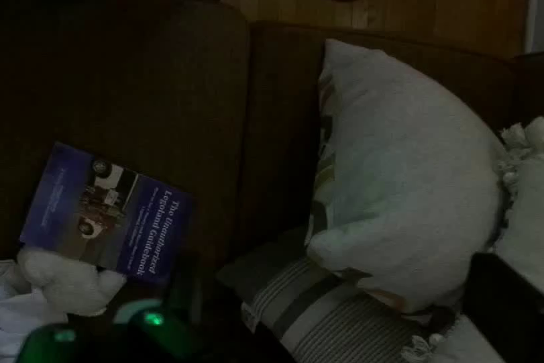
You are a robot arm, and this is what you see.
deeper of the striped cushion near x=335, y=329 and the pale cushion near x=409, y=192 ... striped cushion
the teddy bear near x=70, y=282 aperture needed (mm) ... 79
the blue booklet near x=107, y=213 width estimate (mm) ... 152
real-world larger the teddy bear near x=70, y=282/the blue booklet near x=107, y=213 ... blue booklet
